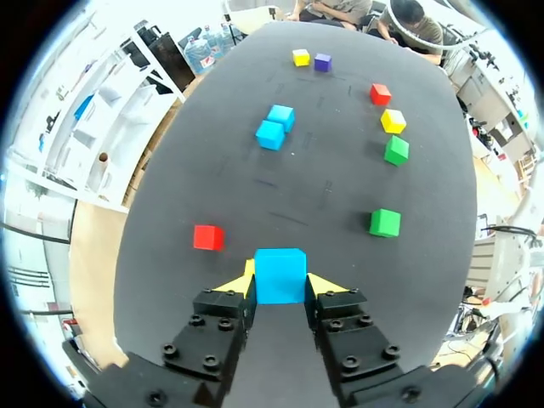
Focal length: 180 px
Given the blue cube seen at (280, 273) and point (128, 176), return the one closer to the camera. Answer: The blue cube seen at (280, 273)
What's the z-distance of the red cube seen at (208, 237) from the camera? No need to be exact. Spell it out. Answer: Twenty-one centimetres
32 centimetres — is point (223, 274) closer than that to the camera? (yes/no) Answer: Yes
Find the distance between point (340, 314) and the camera. No need to be exact. Spell it out. Answer: Seven centimetres
At what distance from the camera does point (205, 184) appear? No need to be exact. Spell it out. Answer: Twenty-six centimetres
which of point (419, 158) and point (138, 135) does the camera see from farther away Answer: Point (138, 135)
